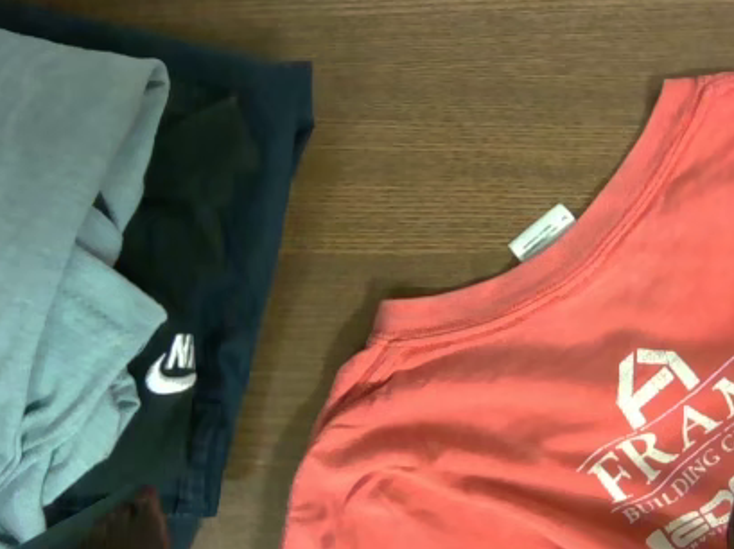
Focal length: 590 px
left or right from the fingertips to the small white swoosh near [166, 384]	Left
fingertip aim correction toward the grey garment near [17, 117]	14.7 cm to the left / 4.3 cm up
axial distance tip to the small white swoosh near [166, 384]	12.6 cm
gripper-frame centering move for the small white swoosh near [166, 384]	11.5 cm to the left / 6.0 cm down
